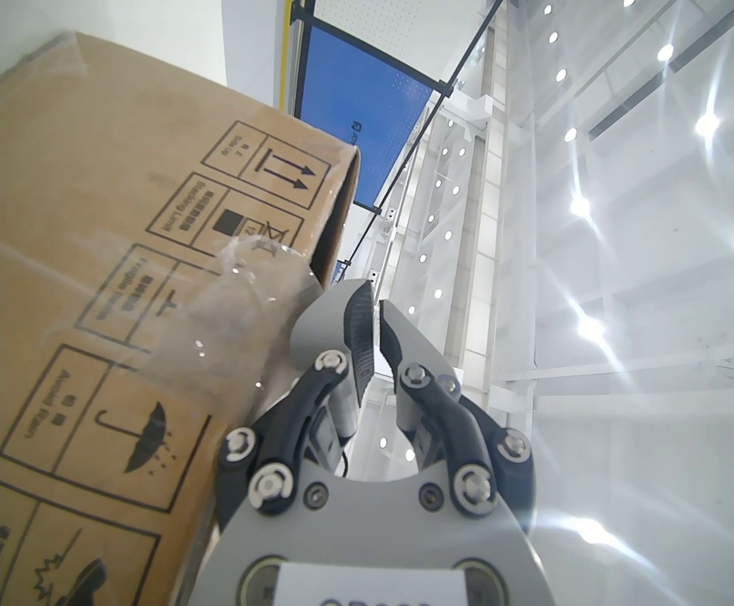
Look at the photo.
> What's the length of the vector from pixel (183, 570) to pixel (381, 63) in feet? Tell me briefly.
Looks like 8.1 feet.
> Estimate how far from the lens pixel (183, 570) is. Report lengths in feet. Tell me briefly.
About 0.2 feet.
> How do pixel (672, 337) and pixel (381, 63) compare, which is closer to the camera? Tell me briefly.
Pixel (381, 63) sits closer.
> Guess how far pixel (227, 239) is from the lens. Report lengths in feet. Tell me briefly.
It's roughly 0.3 feet from the lens.
> Is pixel (94, 80) at less than 0.1 feet from the camera?
No
> what's the real distance pixel (303, 89) to pixel (94, 80)
Report lengths in feet. Tell me briefly.
I'd say 8.5 feet.
> What's the length of the vector from pixel (488, 281) to pixel (227, 239) in feet? Tell me briefly.
19.1 feet or so.
